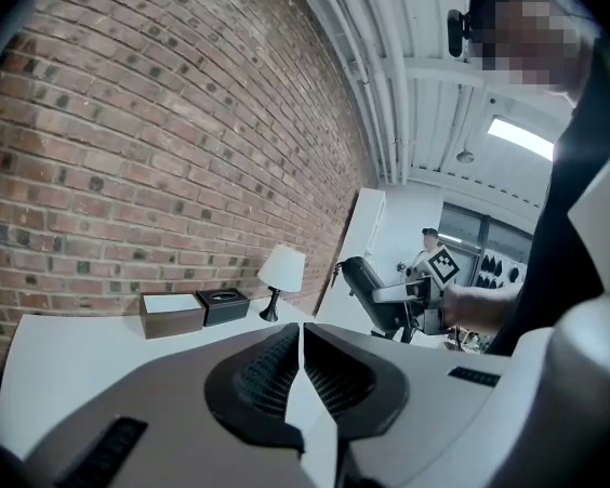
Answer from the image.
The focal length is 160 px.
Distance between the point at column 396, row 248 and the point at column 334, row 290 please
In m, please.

1.42m

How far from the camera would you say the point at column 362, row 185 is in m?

1.99m

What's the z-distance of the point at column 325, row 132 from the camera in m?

0.99m

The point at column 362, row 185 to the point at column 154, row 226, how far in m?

2.13m

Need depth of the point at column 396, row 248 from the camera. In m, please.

2.46m

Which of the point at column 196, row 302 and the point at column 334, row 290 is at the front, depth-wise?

the point at column 196, row 302

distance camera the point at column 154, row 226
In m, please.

0.40m

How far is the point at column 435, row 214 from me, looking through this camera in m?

2.29m

